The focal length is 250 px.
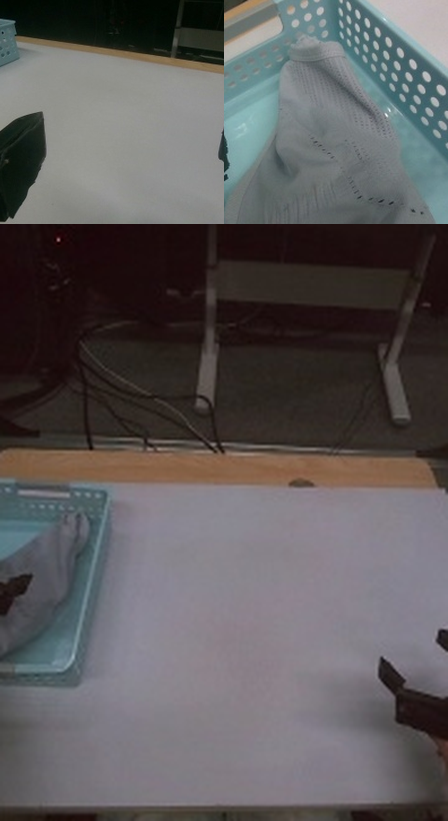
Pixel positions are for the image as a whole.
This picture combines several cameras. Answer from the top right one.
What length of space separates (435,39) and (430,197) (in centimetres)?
18.2

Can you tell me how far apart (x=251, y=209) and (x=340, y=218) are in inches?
2.44

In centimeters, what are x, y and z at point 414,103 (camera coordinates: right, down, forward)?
(6.9, -0.7, 22.0)

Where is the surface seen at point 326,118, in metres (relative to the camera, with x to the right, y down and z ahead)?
(-0.008, 0.005, 0.197)

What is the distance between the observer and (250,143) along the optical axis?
249 millimetres

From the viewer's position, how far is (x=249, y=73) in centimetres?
26.3

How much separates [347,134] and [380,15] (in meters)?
0.102

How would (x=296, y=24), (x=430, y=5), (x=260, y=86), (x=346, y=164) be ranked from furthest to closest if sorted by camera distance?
1. (x=430, y=5)
2. (x=260, y=86)
3. (x=296, y=24)
4. (x=346, y=164)

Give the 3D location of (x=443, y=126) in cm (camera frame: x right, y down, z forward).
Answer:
(8.6, 1.1, 20.0)

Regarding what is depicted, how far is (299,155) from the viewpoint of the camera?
170 millimetres

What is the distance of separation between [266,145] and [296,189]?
0.071 m

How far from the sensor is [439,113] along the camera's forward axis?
19.7 centimetres

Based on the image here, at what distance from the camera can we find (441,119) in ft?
0.652

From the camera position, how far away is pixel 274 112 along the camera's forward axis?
26.4cm

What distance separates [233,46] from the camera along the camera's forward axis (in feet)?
1.046

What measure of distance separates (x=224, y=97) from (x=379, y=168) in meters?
0.193

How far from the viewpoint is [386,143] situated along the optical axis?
188mm

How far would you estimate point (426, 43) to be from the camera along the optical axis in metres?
0.291

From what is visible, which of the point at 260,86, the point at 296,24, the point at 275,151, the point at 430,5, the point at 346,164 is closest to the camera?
the point at 346,164

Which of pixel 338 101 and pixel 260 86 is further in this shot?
pixel 260 86

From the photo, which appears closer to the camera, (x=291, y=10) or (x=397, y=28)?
(x=397, y=28)

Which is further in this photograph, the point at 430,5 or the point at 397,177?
the point at 430,5
